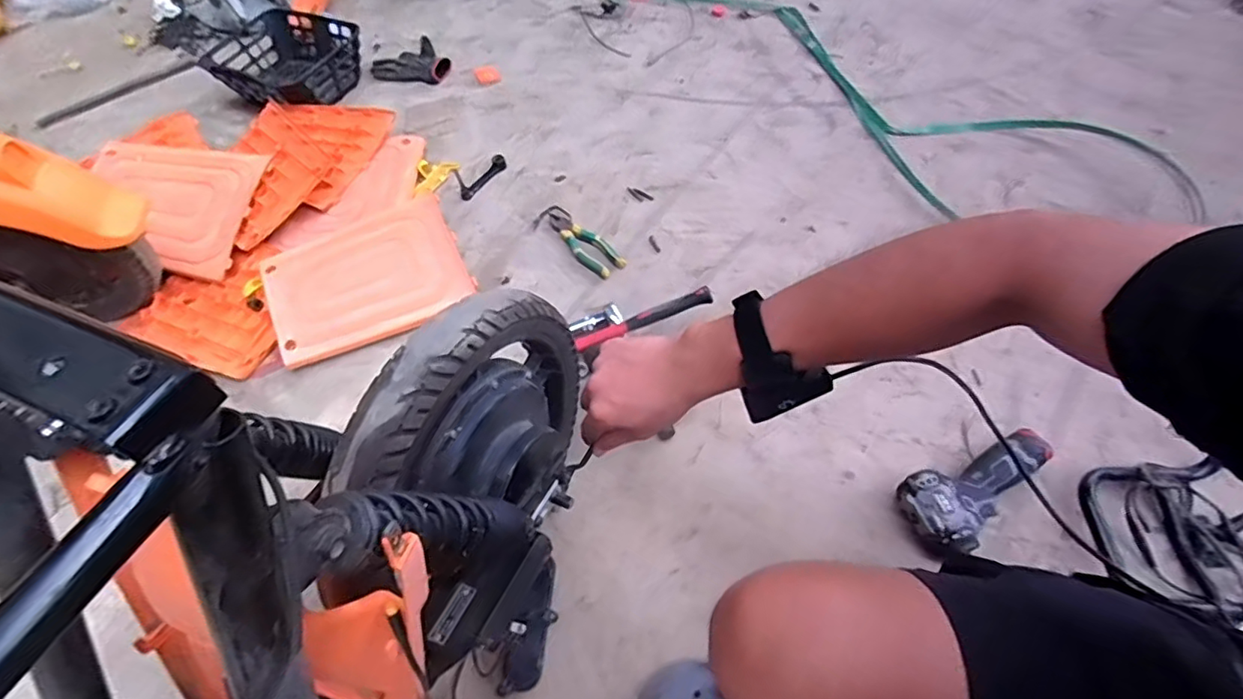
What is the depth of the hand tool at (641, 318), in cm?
88.5
